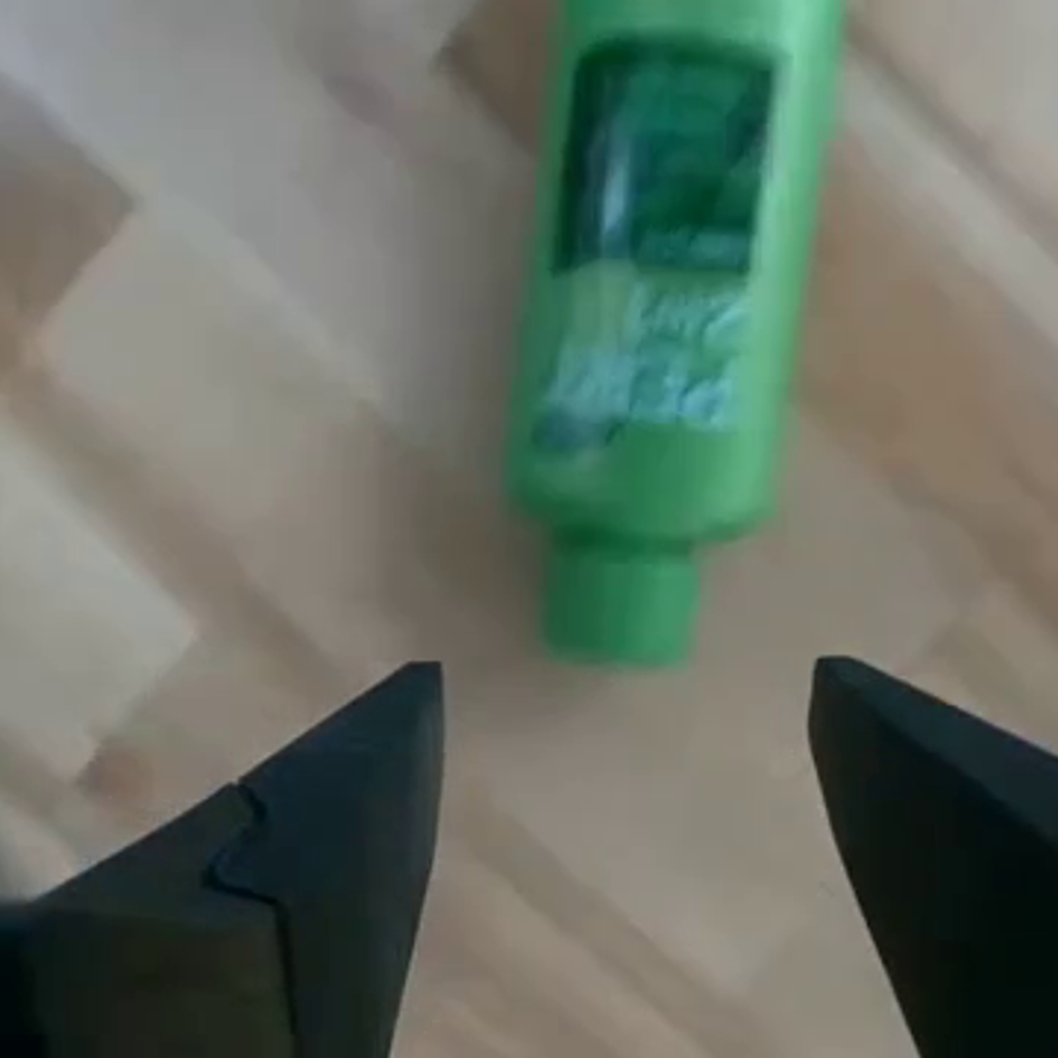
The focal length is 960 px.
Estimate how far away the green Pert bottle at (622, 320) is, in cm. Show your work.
Physical size: about 3.6 cm
Opposite edges: (527, 309), (796, 341)
Size in pixels = sqrt((796 - 527)^2 + (341 - 309)^2) = 271 px
Depth = focal length * physical size / size in pixels = 960 * 3.6 / 271 = 12.8 cm
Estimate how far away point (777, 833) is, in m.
0.15
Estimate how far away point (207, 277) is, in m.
0.14
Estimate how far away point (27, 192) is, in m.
0.14
